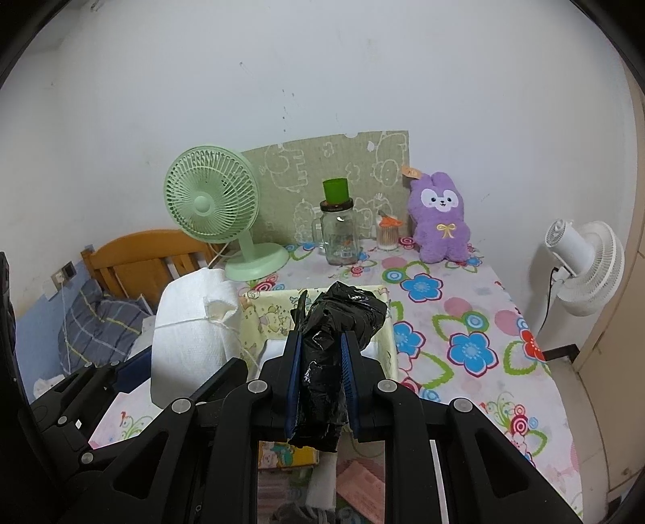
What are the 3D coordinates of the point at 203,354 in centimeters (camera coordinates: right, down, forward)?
(-6.5, 4.4, 12.3)

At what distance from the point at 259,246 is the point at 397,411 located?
650mm

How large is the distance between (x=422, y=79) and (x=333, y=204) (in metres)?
0.40

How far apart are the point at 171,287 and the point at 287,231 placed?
572 millimetres

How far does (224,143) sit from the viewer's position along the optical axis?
57.5cm

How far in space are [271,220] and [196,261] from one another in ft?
1.08

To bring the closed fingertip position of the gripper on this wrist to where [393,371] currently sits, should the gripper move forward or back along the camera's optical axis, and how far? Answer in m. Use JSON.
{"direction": "forward", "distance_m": 0.069}

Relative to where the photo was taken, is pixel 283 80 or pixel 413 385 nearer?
pixel 413 385

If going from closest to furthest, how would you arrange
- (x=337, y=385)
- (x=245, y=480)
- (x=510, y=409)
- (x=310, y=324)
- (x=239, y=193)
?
1. (x=245, y=480)
2. (x=337, y=385)
3. (x=310, y=324)
4. (x=510, y=409)
5. (x=239, y=193)

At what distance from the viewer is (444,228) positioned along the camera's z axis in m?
0.48

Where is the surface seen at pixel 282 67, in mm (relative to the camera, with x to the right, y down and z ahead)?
(-94, -514, 447)

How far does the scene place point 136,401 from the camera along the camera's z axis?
29.1cm

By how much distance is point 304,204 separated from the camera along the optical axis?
649 millimetres

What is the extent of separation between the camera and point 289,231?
0.70m

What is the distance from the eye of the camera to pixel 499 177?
0.50 metres

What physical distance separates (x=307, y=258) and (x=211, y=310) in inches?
19.39

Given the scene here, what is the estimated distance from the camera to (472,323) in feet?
1.12

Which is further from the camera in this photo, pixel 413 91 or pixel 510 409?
pixel 413 91

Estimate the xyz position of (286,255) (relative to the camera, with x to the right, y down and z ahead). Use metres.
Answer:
(-0.088, -0.053, 0.630)

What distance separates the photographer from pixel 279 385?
0.08 metres

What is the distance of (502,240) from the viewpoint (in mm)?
593

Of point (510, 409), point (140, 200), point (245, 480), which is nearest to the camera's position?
point (245, 480)

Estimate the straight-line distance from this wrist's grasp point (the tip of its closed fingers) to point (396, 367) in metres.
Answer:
0.11

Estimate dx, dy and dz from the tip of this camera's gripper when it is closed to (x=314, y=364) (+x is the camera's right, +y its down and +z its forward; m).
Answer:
(-0.004, 0.005, -0.018)

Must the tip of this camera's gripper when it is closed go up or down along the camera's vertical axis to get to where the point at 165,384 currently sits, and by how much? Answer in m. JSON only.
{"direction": "down", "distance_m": 0.033}

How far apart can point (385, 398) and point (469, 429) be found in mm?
29

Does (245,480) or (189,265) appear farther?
(189,265)
